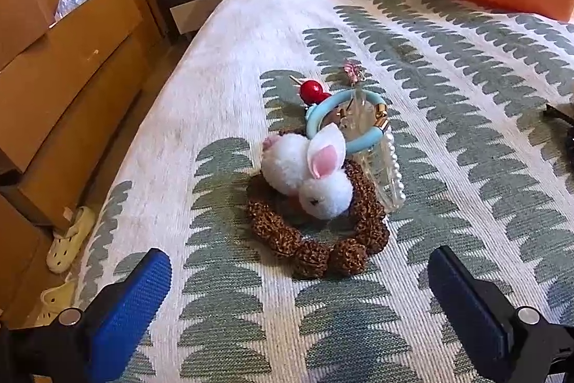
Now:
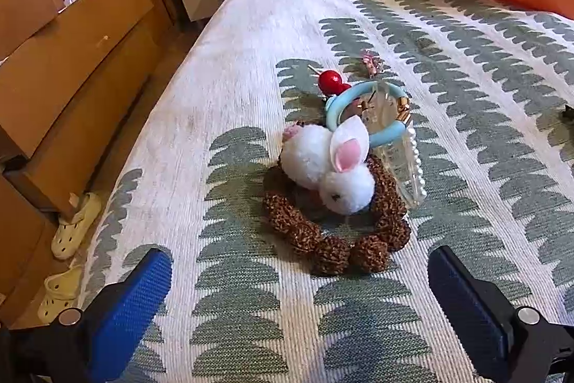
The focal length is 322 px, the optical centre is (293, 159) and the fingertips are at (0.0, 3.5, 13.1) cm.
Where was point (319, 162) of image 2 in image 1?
[297, 169]
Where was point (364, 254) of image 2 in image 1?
[342, 257]
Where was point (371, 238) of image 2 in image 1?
[349, 241]
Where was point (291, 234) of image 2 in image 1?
[272, 239]
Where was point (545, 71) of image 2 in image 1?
[526, 72]
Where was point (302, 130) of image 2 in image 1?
[281, 139]
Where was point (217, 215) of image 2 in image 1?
[203, 223]
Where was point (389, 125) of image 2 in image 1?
[367, 131]
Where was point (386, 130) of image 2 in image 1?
[364, 136]
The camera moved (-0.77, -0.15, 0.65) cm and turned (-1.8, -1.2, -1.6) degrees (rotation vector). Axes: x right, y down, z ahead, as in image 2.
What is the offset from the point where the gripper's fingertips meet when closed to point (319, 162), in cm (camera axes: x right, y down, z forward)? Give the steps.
Same point in image 1: (297, 169)
Lens distortion: small
With the camera's turn undone = (297, 169) rotated by (1.8, 1.2, 1.6) degrees = (304, 159)
Parallax in x = 304 - 319 = -15 px
Pixels from centre = 304 - 293 = 11 px
Depth = (focal length × move right - pixels from centre × move ahead) / parallax = (322 × (-0.77) - 11 × 0.65) / (-15) = (-247.94 - 7.15) / (-15) = -255.09 / (-15) = 17.0 cm
Right of the camera = (x - centre x) × depth / focal length = (319 - 293) × 17.0 / 322 = 1.4 cm
Down from the camera = (y - centre y) × depth / focal length = (162 - 159) × 17.0 / 322 = 0.2 cm
Offset = (right, down, depth) - fingertips = (1.4, 0.2, 17.0) - (0.0, 3.5, 13.1) = (1.4, -3.3, 3.9) cm
Between the fingers? no
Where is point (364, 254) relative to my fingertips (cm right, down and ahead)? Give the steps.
Same point in image 1: (342, 257)
Lens distortion: small
With the camera's turn undone = (342, 257) rotated by (1.8, 1.2, 1.6) degrees = (346, 248)
Parallax in x = 346 - 364 = -18 px
Pixels from centre = 346 - 293 = 53 px
Depth = (focal length × move right - pixels from centre × move ahead) / parallax = (322 × (-0.77) - 53 × 0.65) / (-18) = (-247.94 - 34.45) / (-18) = -282.39 / (-18) = 15.7 cm
Right of the camera ≈ 3.6 cm
Down from the camera ≈ 4.9 cm
Offset = (right, down, depth) - fingertips = (3.6, 4.9, 15.7) - (0.0, 3.5, 13.1) = (3.6, 1.4, 2.6) cm
Between the fingers? no
